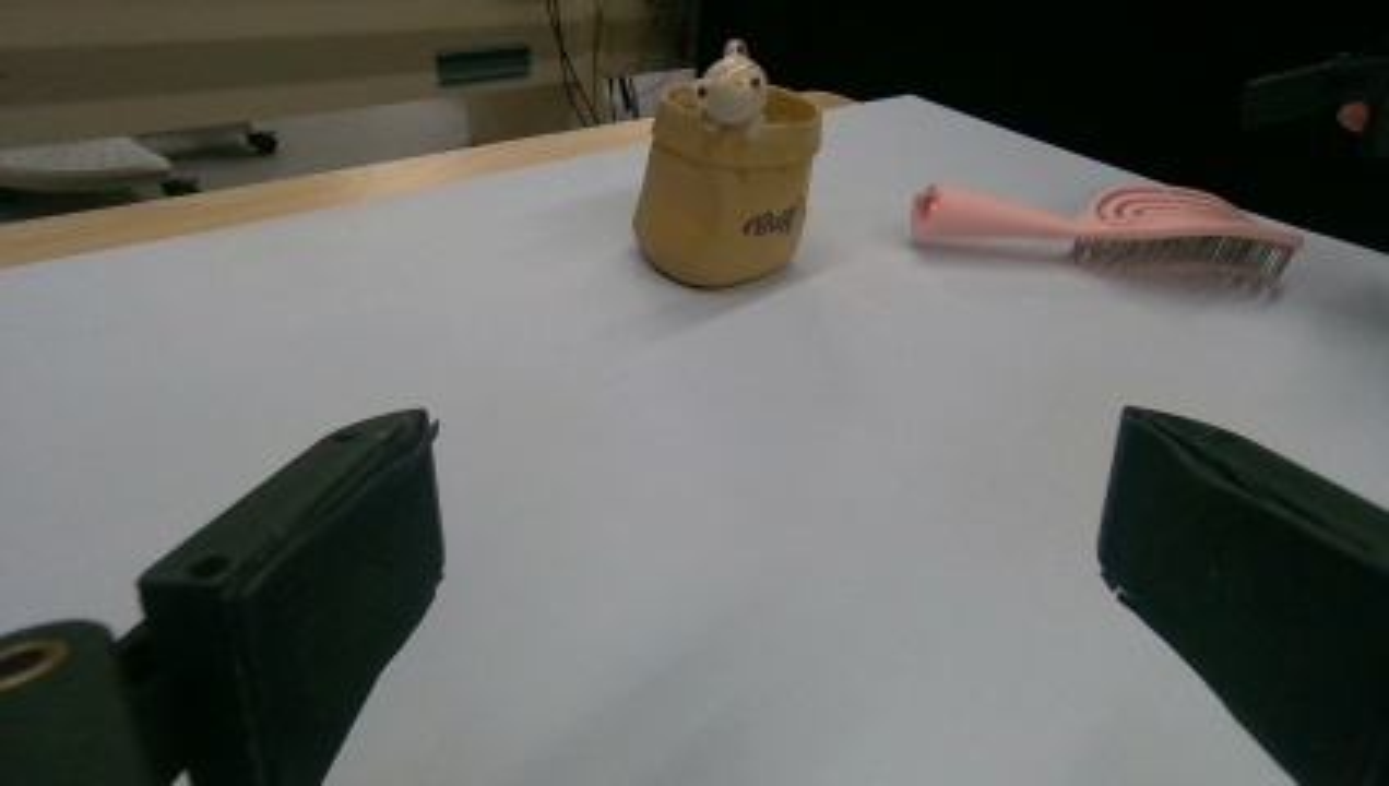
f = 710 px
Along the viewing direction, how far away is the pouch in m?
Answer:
In camera coordinates, the pouch has a depth of 0.309 metres.
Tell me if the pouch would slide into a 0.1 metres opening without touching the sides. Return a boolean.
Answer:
True
